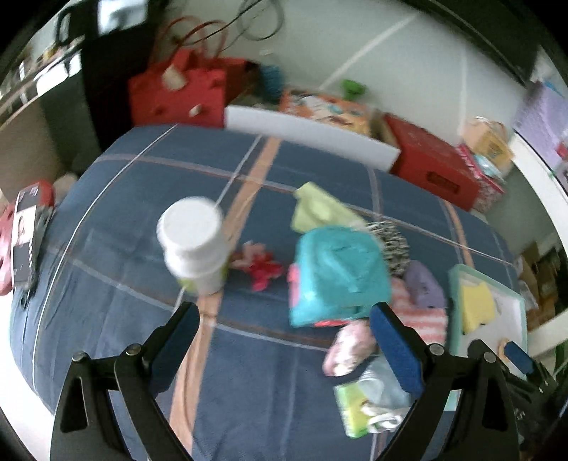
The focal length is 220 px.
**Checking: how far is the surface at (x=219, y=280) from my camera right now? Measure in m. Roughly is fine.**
0.21 meters

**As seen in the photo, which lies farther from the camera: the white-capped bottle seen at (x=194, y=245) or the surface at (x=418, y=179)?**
the surface at (x=418, y=179)

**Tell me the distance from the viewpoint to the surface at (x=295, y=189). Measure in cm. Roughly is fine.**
33 centimeters

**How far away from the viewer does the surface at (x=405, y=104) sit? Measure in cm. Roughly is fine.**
55 centimeters

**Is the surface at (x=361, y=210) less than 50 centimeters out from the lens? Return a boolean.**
true

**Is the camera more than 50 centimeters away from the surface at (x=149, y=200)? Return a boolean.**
false

